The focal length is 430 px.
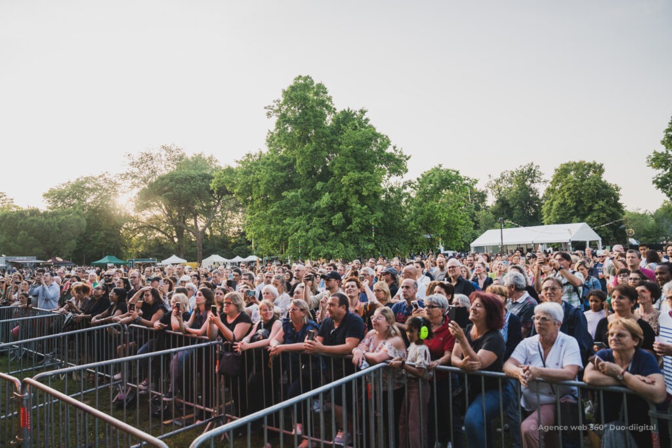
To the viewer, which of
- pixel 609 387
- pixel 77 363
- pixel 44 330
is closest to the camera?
pixel 609 387

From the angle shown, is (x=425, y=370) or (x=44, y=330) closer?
(x=425, y=370)

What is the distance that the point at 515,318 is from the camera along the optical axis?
4371mm

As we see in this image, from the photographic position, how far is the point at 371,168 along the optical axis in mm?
26953

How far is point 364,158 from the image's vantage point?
27078 mm

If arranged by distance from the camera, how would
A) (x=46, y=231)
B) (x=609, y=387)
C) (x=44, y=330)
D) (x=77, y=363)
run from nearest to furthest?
(x=609, y=387), (x=77, y=363), (x=44, y=330), (x=46, y=231)

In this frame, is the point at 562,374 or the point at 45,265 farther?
the point at 45,265

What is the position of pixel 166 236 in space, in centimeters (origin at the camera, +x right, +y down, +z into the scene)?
(-2333, 171, 5906)

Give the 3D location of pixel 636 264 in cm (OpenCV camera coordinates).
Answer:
(477, 65, 683)

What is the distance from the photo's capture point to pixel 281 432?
2.87 metres

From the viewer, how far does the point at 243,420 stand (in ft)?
8.33

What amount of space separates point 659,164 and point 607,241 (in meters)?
29.7

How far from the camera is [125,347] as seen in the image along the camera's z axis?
716 cm

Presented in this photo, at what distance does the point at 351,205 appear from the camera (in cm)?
2625

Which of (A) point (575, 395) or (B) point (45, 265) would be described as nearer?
(A) point (575, 395)

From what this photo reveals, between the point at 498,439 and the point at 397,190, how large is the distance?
81.4 feet

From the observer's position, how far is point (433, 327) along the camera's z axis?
431cm

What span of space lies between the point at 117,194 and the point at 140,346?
56134mm

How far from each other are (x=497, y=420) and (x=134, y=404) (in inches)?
202

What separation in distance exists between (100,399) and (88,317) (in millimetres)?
1987

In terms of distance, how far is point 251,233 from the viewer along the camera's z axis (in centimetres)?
2994

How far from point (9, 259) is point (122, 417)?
4880 cm

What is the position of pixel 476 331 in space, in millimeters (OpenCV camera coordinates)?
(1276, 980, 3910)
